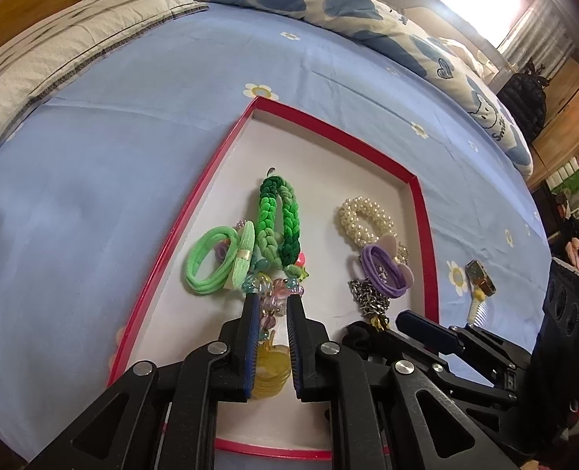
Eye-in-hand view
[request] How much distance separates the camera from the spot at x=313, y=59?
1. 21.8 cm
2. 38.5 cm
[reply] 2. 38.5 cm
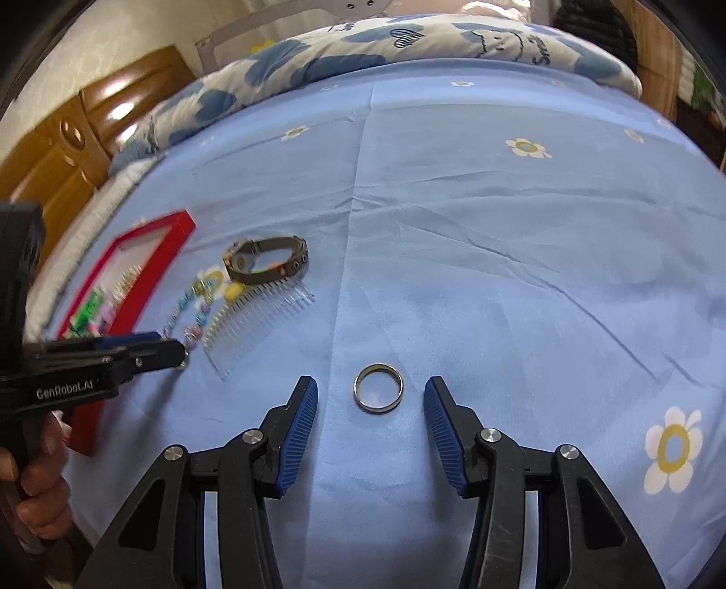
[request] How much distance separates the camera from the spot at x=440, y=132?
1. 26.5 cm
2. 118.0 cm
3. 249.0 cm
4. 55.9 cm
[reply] 1. 26.5 cm
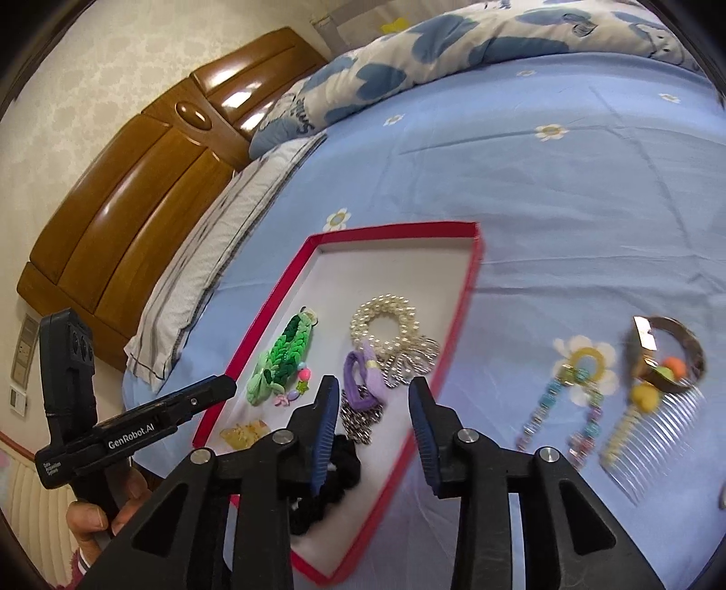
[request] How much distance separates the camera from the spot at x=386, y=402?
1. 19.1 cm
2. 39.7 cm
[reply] 1. 19.1 cm
